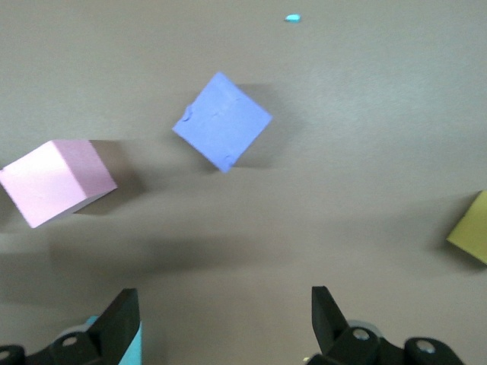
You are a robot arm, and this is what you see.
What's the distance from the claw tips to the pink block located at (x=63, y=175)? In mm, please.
approx 191 millimeters
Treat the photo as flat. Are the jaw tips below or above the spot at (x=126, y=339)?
The jaw tips appear above the spot at (x=126, y=339) in the photo.
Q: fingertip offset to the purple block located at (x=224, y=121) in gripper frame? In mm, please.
It needs 6 millimeters to the left, 102 millimeters up and 96 millimeters forward.
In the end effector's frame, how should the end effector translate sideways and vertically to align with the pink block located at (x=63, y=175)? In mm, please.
The alignment correction needed for the pink block located at (x=63, y=175) in the gripper's own frame is 150 millimeters to the left and 56 millimeters up.
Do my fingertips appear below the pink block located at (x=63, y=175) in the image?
Yes.
